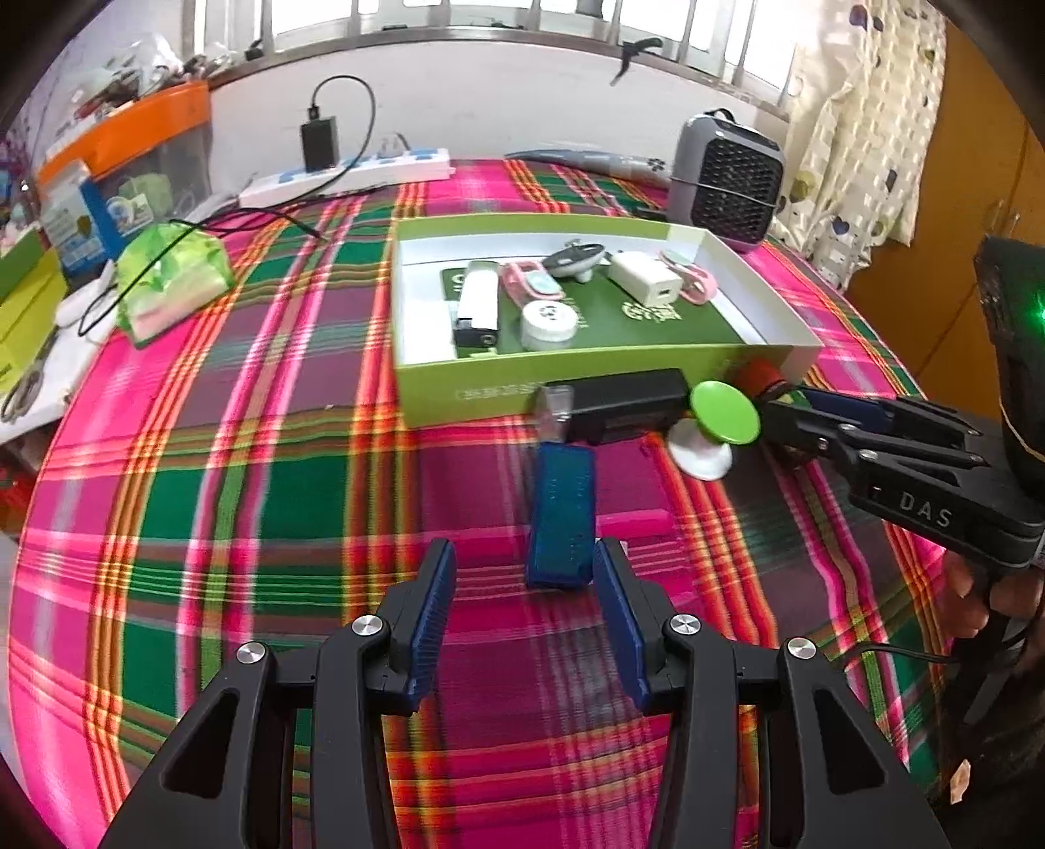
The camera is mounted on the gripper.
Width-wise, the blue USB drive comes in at 23 mm.
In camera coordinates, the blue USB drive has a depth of 135 mm.
